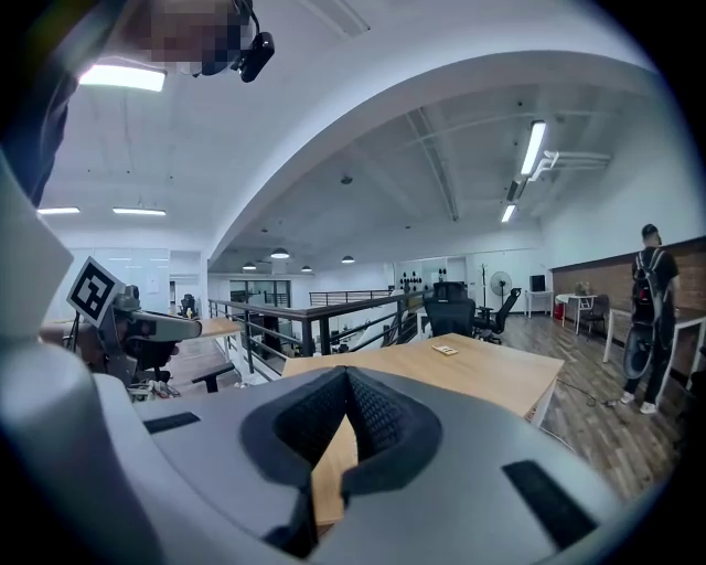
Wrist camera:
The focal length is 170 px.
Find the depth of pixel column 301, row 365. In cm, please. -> 80.2cm.
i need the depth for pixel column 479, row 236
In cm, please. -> Around 410.1cm.
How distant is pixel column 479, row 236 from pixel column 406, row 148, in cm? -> It comes to 349.8cm.
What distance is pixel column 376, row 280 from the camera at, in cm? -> Approximately 537.6cm.
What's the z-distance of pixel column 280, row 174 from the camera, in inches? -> About 48.7in.
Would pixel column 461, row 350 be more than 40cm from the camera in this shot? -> Yes
